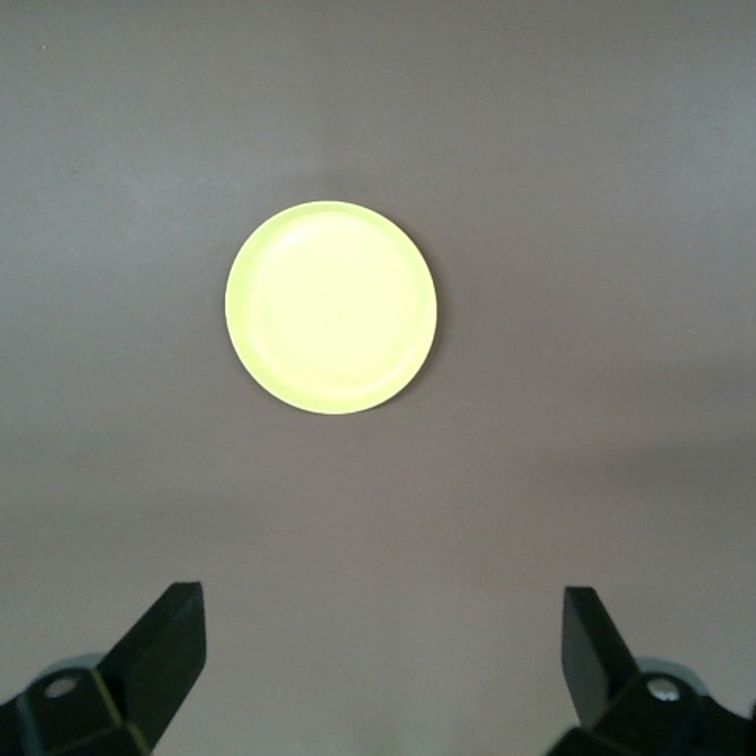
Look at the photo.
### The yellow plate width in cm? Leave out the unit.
18.6

